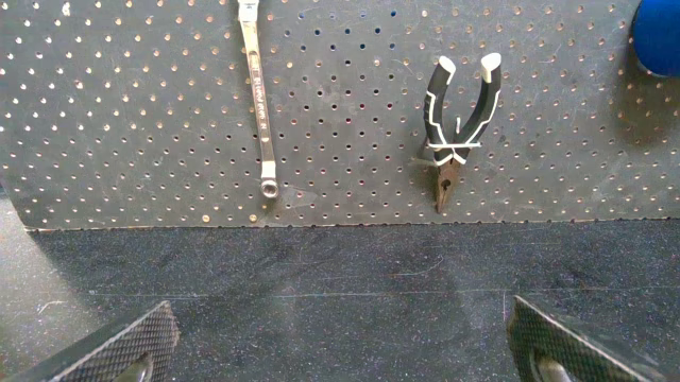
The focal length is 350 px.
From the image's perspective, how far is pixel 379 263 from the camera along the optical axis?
32.6 centimetres

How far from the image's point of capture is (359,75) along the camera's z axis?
30.7 cm

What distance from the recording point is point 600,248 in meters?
0.338

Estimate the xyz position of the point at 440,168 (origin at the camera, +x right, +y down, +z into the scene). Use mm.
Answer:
(101, -22, 322)

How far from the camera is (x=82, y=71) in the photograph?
1.009 ft

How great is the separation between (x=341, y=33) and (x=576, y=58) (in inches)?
8.17

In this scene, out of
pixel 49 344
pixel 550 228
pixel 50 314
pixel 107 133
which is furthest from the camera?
pixel 550 228

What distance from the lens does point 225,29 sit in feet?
0.953

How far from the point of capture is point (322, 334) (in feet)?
0.859

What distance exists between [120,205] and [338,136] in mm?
247

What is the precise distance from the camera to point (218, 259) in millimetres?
337

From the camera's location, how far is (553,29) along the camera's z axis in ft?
0.949

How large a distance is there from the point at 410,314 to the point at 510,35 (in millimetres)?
249

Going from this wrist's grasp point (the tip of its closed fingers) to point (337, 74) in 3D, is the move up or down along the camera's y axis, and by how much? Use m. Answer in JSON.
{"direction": "up", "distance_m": 0.140}

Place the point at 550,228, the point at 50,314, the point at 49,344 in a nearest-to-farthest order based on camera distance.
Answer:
the point at 49,344
the point at 50,314
the point at 550,228

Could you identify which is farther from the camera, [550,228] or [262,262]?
[550,228]

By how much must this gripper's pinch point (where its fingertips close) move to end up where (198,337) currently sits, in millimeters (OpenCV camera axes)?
(-103, 76, 166)

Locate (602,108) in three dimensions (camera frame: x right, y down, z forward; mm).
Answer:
(253, -78, 318)

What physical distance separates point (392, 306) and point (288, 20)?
25.3cm

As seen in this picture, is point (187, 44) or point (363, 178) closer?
point (187, 44)

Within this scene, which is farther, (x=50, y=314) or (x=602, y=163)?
(x=602, y=163)

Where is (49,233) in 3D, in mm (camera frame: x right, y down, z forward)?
(-316, 47, 381)

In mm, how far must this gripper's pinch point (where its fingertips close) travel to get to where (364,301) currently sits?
201

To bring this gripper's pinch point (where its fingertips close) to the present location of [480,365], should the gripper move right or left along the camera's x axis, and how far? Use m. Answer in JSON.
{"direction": "right", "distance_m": 0.102}

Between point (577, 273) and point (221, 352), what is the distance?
313mm

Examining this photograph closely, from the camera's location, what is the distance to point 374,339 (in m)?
0.257

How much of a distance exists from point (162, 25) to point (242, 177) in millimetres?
151
